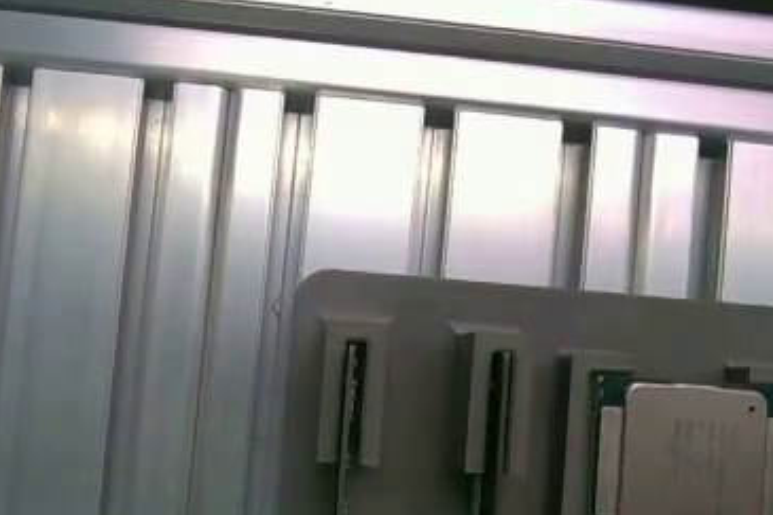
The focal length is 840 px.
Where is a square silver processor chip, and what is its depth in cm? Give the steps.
Pixel: (693, 465)
Opposite edges: (622, 466), (766, 471)
Size in pixels = √((766 - 622)² + (471 - 466)²) = 144 px
Real size ≈ 3.8 cm
Depth = focal length · real size / size in pixels = 840 · 3.8 / 144 = 22.2 cm
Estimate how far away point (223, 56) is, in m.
0.235
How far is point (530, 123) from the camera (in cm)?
23.8
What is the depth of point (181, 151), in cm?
23.4
